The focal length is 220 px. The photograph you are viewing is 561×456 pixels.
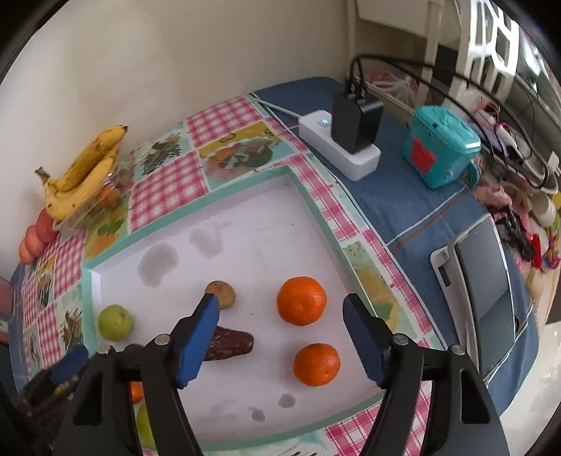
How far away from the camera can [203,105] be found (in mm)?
350

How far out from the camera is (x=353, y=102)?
0.164 metres

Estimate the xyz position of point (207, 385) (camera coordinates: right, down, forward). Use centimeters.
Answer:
(-6.5, 13.1, 15.6)

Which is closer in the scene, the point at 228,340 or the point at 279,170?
the point at 228,340

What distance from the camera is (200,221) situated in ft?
0.737

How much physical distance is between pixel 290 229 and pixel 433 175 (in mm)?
189

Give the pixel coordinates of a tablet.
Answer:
[487,294]

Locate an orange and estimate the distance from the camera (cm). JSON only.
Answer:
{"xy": [301, 300], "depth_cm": 15.1}

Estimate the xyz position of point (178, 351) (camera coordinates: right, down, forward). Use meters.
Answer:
(-0.037, 0.040, 0.065)

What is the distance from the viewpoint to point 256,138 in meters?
0.287

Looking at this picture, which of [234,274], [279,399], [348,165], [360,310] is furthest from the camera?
[348,165]

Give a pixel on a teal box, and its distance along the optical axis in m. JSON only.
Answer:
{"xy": [438, 150], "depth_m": 0.175}

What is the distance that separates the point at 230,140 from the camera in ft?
0.964

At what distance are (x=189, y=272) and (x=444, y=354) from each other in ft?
0.704

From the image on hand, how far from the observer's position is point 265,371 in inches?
6.25

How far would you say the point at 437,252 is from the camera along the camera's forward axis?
0.605 feet

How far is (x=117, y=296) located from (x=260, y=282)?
180 millimetres

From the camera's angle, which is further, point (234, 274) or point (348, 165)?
point (348, 165)

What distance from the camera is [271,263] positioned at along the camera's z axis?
0.647 feet

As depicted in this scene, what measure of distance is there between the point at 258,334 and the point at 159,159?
1.036 feet

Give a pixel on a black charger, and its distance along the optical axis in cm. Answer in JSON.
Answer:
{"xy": [350, 140], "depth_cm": 20.2}
